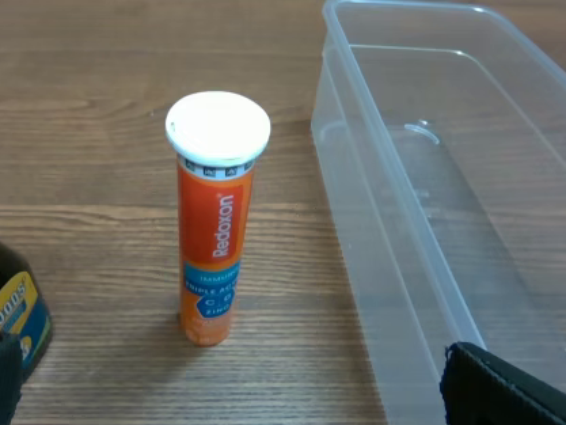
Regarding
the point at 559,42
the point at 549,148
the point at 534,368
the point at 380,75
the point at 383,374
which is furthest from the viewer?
the point at 559,42

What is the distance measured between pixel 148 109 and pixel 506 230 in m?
0.287

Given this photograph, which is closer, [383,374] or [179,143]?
[179,143]

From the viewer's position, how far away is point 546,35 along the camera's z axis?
22.36 inches

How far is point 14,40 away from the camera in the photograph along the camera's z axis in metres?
0.406

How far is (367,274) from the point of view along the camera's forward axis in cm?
24.8

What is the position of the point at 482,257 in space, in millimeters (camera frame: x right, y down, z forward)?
(129, 29, 305)

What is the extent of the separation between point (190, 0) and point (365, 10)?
0.294m

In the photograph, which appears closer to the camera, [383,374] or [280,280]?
[383,374]

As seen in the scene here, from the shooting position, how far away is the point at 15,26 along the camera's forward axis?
0.424 m

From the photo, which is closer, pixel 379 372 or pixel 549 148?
pixel 379 372

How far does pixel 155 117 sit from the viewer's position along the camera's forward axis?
0.355 meters

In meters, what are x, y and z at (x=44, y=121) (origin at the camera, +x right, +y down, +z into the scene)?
(-0.191, -0.073, 0.330)

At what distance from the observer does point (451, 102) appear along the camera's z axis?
14.38 inches

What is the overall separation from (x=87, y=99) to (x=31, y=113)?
4.6cm

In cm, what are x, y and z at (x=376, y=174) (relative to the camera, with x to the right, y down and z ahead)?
(4.4, -1.8, 21.9)

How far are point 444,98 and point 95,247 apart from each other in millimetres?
289

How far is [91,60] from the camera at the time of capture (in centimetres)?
39.9

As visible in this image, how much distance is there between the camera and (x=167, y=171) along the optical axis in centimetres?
31.4

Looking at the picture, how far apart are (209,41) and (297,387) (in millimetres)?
361

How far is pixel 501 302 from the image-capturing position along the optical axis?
0.283m

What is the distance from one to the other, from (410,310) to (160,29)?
39.9cm

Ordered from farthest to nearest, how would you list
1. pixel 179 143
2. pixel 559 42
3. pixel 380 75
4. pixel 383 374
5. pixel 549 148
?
pixel 559 42 → pixel 380 75 → pixel 549 148 → pixel 383 374 → pixel 179 143
